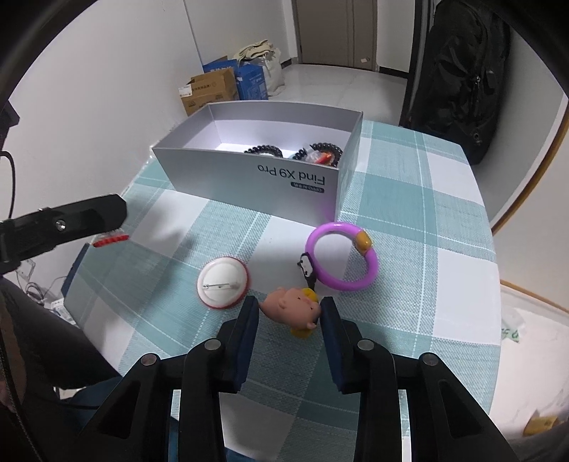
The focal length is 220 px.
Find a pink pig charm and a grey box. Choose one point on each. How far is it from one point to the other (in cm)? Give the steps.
Pink pig charm: pixel (295, 308), depth ≈ 10.7 cm
Grey box: pixel (202, 157), depth ≈ 15.4 cm
Difference in the image plane ≈ 12.5 cm
Depth difference = 15.4 − 10.7 = 4.7 cm
Total distance = √(difference in the image plane² + depth difference²) = √(12.5² + 4.7²) = 13.4 cm
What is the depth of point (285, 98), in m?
1.25
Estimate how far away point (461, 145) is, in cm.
29.8
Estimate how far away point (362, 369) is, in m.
0.07
